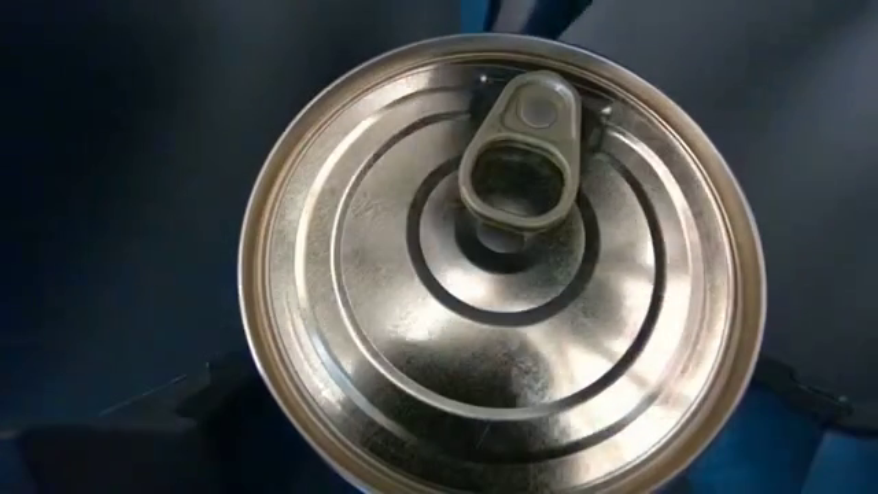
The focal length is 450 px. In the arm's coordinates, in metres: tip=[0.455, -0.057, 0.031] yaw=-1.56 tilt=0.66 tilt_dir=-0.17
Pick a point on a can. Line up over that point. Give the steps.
Can: pixel (501, 275)
Spot straight below the gripper: (483, 329)
Offset right in the picture ≈ -0.004 m
Offset up in the picture ≈ 0.005 m
Picture right, in the arm's axes = (cos(yaw), sin(yaw)) = (cos(-1.56), sin(-1.56)) = (0.011, -1.000)
Picture up, in the arm's axes = (-sin(yaw), cos(yaw)) = (1.000, 0.011)
Move = offset right × picture right + offset up × picture up = -0.004 × (0.011, -1.000) + 0.005 × (1.000, 0.011) = (0.005, 0.004) m
Goal = tip + move = (0.455, -0.057) + (0.005, 0.004) = (0.460, -0.053) m
Distance to move = √(0.005² + 0.004²) = 0.006 m
Lined up before the move (within 0.02 m)? 0.006 < 0.02, so yes
